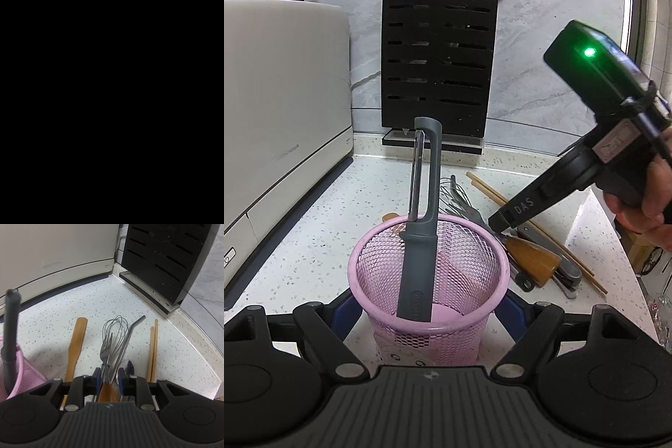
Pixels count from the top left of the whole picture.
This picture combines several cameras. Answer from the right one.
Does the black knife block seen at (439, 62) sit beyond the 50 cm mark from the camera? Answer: No.
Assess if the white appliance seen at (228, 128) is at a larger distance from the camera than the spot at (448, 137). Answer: No.
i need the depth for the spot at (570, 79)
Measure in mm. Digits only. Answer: 119
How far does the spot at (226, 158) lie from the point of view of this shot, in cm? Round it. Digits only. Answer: 18
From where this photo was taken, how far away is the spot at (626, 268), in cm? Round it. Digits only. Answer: 29
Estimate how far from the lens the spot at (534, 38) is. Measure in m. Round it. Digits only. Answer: 0.33
